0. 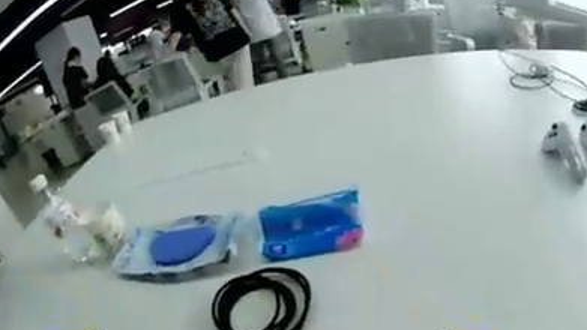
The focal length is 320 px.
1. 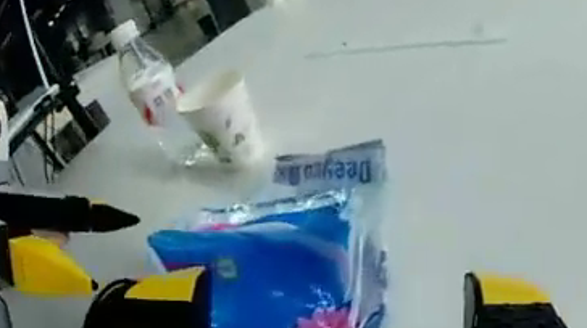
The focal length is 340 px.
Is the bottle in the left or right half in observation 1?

left

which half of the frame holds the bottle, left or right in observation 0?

left

